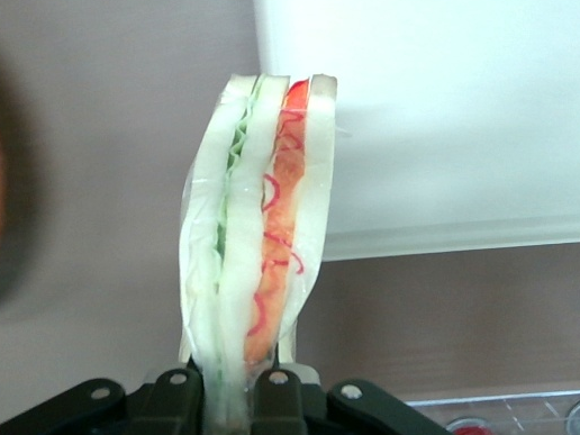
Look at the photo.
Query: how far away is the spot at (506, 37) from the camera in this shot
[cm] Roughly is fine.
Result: Roughly 29 cm
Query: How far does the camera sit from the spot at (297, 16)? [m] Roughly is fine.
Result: Roughly 0.29 m
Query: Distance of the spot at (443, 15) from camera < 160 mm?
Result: No
